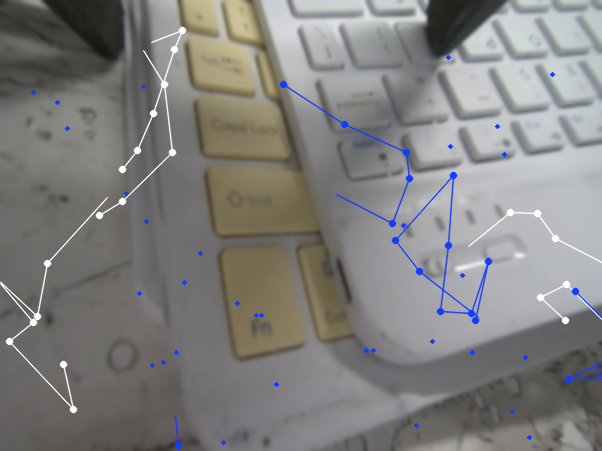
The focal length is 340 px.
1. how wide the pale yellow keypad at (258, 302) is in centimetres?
approx. 1.4cm
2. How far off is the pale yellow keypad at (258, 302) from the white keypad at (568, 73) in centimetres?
approx. 11.5cm
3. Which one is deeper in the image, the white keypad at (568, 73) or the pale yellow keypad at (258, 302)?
the white keypad
